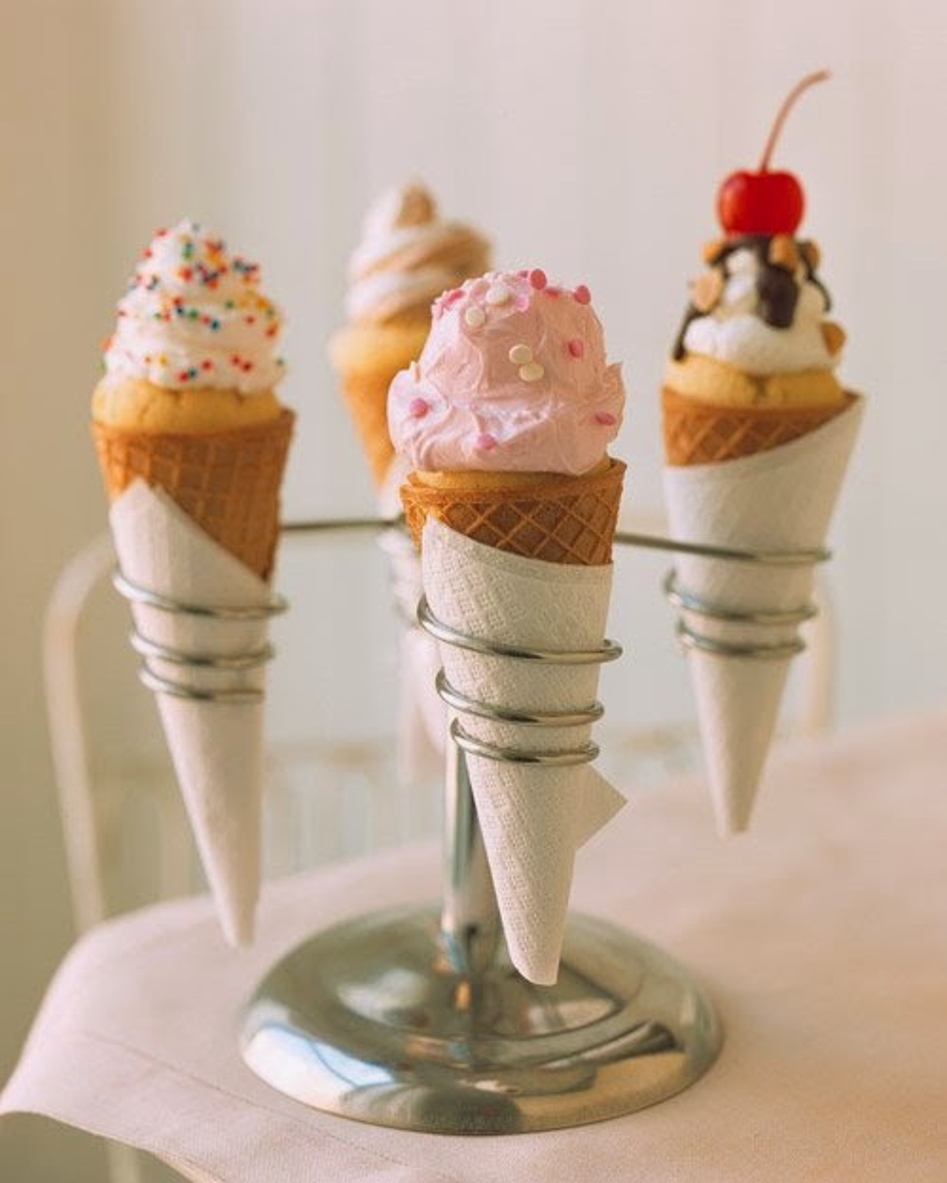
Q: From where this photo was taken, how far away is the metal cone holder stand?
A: approximately 675 mm
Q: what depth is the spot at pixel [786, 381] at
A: approximately 659 mm
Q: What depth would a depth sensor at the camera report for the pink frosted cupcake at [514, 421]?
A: approximately 581 mm
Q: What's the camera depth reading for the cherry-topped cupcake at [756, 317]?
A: approximately 659 mm
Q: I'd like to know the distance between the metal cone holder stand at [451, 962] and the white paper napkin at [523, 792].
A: approximately 92 mm
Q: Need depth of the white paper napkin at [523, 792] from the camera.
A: approximately 600 mm
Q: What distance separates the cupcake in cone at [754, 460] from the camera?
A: approximately 657 mm
